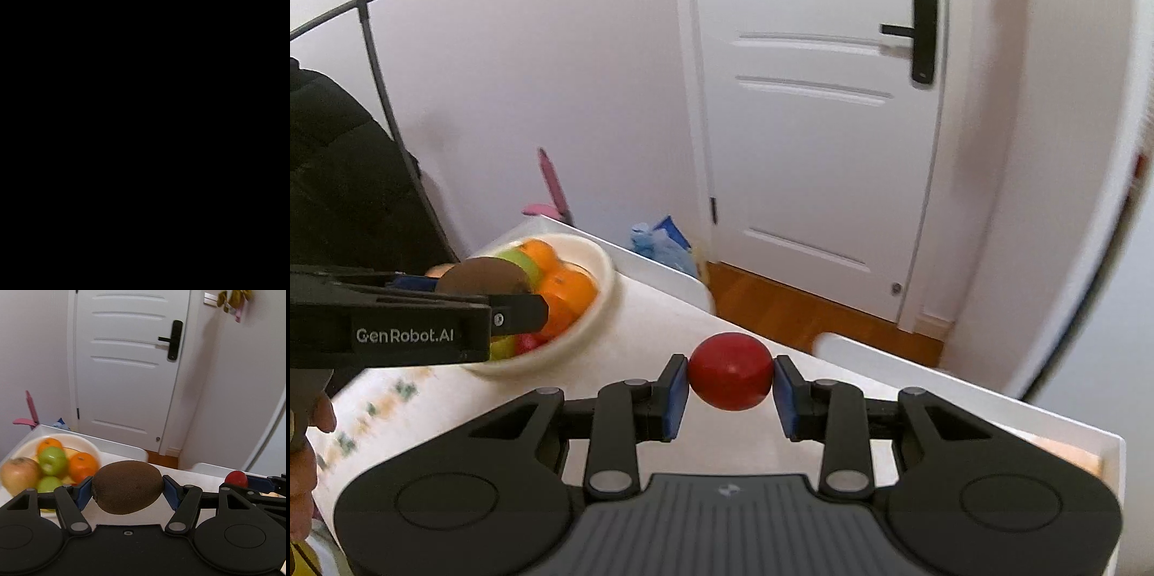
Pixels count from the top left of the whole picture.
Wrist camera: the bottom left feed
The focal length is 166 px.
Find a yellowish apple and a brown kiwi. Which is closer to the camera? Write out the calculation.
Yellowish apple: at (19, 476), depth: about 20.7 cm
Brown kiwi: at (128, 487), depth: about 12.1 cm
Comparison: 12.1 < 20.7
Answer: brown kiwi
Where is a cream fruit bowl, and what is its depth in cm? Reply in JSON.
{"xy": [88, 446], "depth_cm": 34.7}
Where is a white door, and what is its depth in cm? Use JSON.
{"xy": [128, 376], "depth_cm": 113.2}
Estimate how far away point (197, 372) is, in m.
0.98
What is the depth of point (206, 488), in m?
0.32
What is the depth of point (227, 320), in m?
0.56
